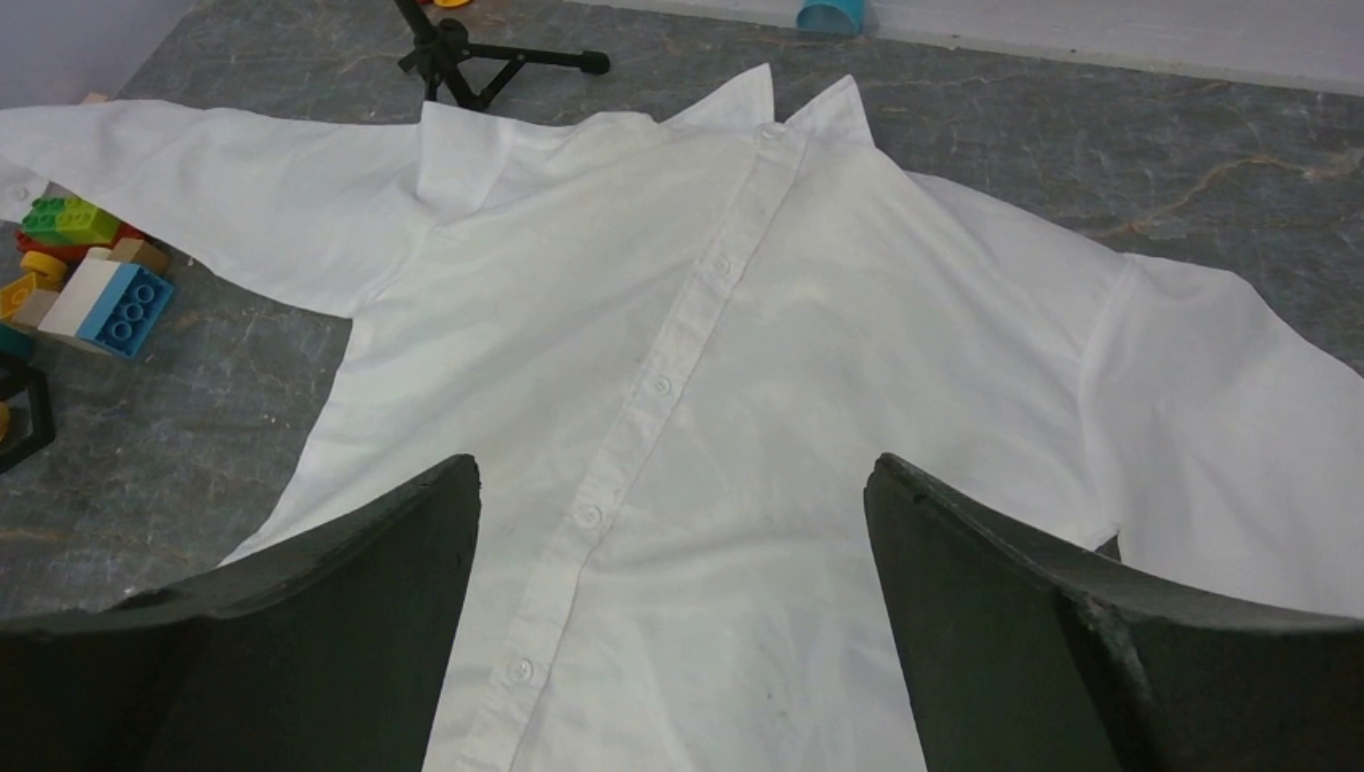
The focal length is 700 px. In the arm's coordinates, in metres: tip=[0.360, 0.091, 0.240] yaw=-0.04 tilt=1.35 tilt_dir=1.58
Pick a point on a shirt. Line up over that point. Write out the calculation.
Shirt: pixel (684, 309)
Spot straight below the gripper: (760, 617)
Gap right in the picture ~ -0.034 m
Gap up in the picture ~ 0.171 m
Picture right, in the arm's axes = (cos(yaw), sin(yaw)) = (cos(-0.04), sin(-0.04)) = (0.999, -0.040)
Picture up, in the arm's axes = (-sin(yaw), cos(yaw)) = (0.040, 0.999)
Move = gap right * picture right + gap up * picture up = -0.034 * (0.999, -0.040) + 0.171 * (0.040, 0.999) = (-0.027, 0.172) m
New position = tip + move = (0.360, 0.091) + (-0.027, 0.172) = (0.333, 0.263) m
Length of the move = sqrt((-0.027)**2 + 0.172**2) = 0.174 m
Lined up already (within 0.02 m)? 0.174 >= 0.02, so no
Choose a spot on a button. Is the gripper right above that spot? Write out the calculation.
Button: pixel (518, 671)
Spot straight below the gripper: (760, 617)
Gap right in the picture ~ -0.126 m
Gap up in the picture ~ -0.024 m
Picture right, in the arm's axes = (cos(yaw), sin(yaw)) = (cos(-0.04), sin(-0.04)) = (0.999, -0.040)
Picture up, in the arm's axes = (-sin(yaw), cos(yaw)) = (0.040, 0.999)
Move = gap right * picture right + gap up * picture up = -0.126 * (0.999, -0.040) + (-0.024) * (0.040, 0.999) = (-0.127, -0.019) m
New position = tip + move = (0.360, 0.091) + (-0.127, -0.019) = (0.233, 0.072) m
Length of the move = sqrt((-0.127)**2 + (-0.019)**2) = 0.128 m
Lined up (within 0.02 m)? 0.128 >= 0.02, so no
